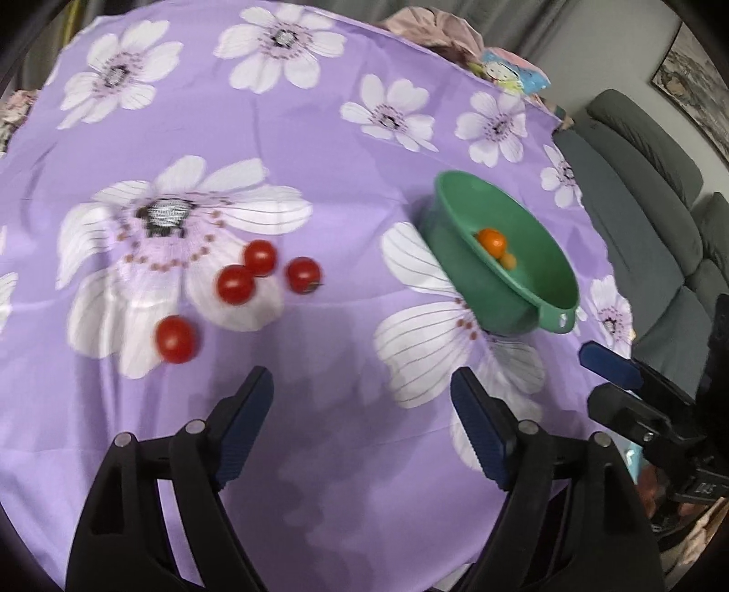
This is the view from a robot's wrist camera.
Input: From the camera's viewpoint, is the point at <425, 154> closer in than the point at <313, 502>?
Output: no
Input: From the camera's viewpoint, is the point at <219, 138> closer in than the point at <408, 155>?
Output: yes
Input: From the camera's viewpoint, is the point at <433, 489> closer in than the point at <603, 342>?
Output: yes
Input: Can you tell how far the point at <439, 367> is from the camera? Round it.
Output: approximately 20 cm
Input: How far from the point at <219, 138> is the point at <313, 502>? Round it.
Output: approximately 39 cm
